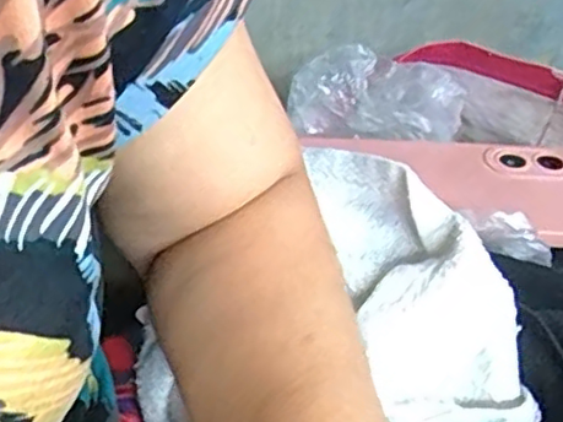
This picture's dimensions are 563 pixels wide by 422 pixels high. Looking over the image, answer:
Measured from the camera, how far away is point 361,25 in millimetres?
565

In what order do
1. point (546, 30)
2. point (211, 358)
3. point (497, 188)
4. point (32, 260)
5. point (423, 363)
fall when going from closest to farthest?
point (32, 260) < point (211, 358) < point (423, 363) < point (497, 188) < point (546, 30)

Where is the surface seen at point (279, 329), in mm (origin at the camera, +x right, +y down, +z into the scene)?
(-1, 40, 251)

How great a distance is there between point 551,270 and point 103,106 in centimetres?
24.9

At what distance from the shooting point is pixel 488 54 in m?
0.464

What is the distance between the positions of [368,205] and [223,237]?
12.6cm

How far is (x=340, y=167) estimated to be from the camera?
40.0 cm

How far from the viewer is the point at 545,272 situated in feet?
1.210

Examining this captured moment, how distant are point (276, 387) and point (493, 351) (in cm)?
13.4

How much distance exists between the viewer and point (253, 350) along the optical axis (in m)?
0.246

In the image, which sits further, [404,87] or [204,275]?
[404,87]

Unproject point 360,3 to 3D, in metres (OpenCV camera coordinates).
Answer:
(0.058, -0.155, 0.551)

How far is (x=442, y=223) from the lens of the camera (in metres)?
0.357

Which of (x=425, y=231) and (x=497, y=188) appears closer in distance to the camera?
(x=425, y=231)

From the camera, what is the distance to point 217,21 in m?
0.220

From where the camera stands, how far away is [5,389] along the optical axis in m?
0.216

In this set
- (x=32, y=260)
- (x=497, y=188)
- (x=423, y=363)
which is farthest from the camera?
(x=497, y=188)

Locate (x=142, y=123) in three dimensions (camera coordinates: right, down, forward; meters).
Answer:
(-0.045, -0.028, 0.234)

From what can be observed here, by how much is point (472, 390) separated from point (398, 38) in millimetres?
339

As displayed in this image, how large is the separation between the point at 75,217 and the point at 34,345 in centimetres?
4.1

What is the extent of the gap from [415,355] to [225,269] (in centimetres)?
10.9

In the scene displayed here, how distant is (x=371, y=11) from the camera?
56.0cm
